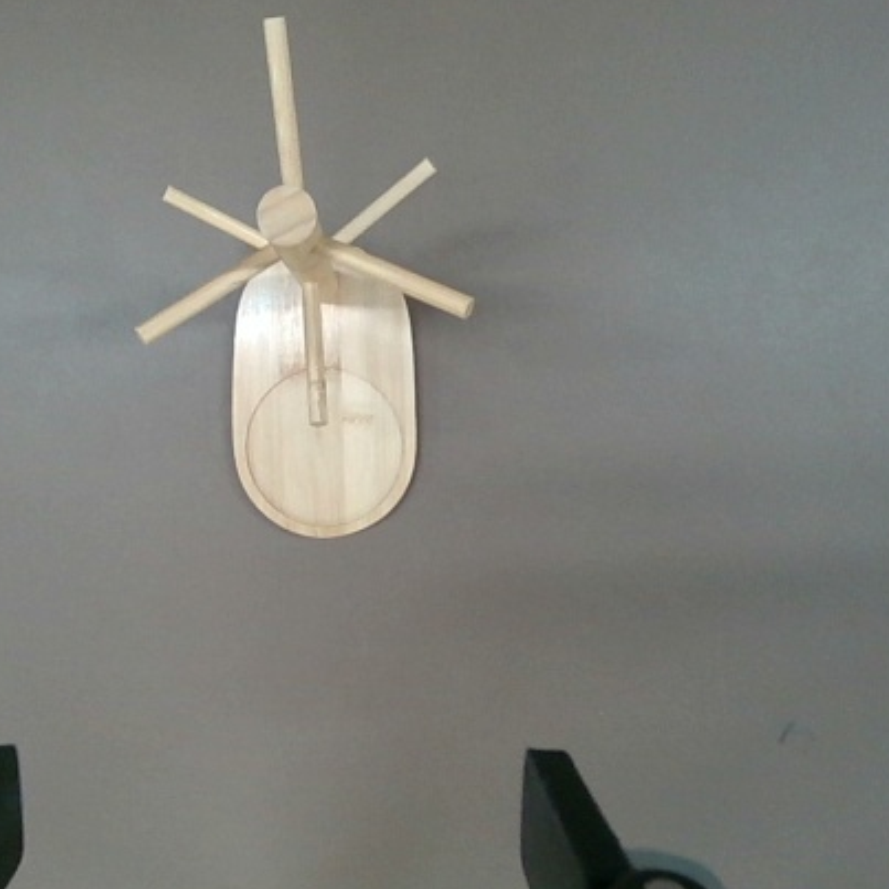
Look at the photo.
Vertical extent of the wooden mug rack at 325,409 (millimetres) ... 289
